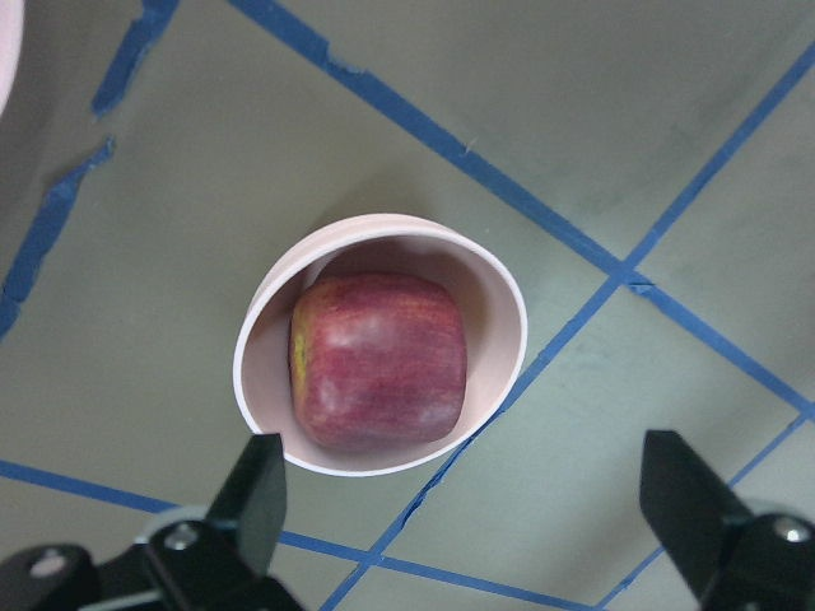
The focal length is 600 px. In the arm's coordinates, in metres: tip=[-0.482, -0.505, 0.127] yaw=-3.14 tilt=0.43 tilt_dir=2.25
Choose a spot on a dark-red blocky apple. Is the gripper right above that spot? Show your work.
Dark-red blocky apple: at (377, 349)
Where the gripper would land: (389, 294)
Error right in the picture ≈ -0.009 m
Error up in the picture ≈ -0.012 m
Picture right, in the arm's axes = (cos(yaw), sin(yaw)) = (cos(-3.14), sin(-3.14)) = (-1.000, -0.002)
Picture up, in the arm's axes = (-sin(yaw), cos(yaw)) = (0.002, -1.000)
Move = error right * picture right + error up * picture up = -0.009 * (-1.000, -0.002) + (-0.012) * (0.002, -1.000) = (0.009, 0.012) m
Goal = tip + move = (-0.482, -0.505) + (0.009, 0.012) = (-0.473, -0.493) m
Distance to move = sqrt(0.009^2 + 0.012^2) = 0.015 m
Lined up (within 0.02 m)? 0.015 < 0.02, so yes
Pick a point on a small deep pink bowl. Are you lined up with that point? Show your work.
Small deep pink bowl: at (488, 331)
Where the gripper would land: (389, 294)
Error right in the picture ≈ 0.045 m
Error up in the picture ≈ -0.032 m
Picture right, in the arm's axes = (cos(yaw), sin(yaw)) = (cos(-3.14), sin(-3.14)) = (-1.000, -0.002)
Picture up, in the arm's axes = (-sin(yaw), cos(yaw)) = (0.002, -1.000)
Move = error right * picture right + error up * picture up = 0.045 * (-1.000, -0.002) + (-0.032) * (0.002, -1.000) = (-0.045, 0.032) m
Goal = tip + move = (-0.482, -0.505) + (-0.045, 0.032) = (-0.527, -0.473) m
Distance to move = sqrt((-0.045)^2 + 0.032^2) = 0.055 m
Lined up (within 0.02 m)? 0.055 >= 0.02, so no
